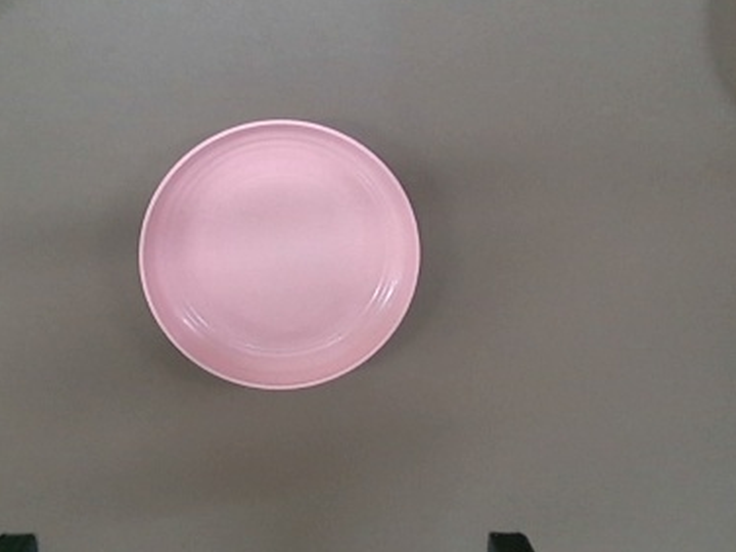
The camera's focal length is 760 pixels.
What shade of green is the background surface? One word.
Grey
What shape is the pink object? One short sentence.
The pink object is round.
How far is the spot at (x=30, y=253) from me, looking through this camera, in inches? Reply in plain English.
Its depth is about 20.8 in.
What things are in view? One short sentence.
There is a plate on a plain surface, with two dark gripper tips at the bottom edge.
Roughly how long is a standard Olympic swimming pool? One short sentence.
An Olympic swimming pool is 50 metres long.
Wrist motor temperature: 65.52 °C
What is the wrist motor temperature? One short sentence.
The wrist motor temperature is 65.52 °C.
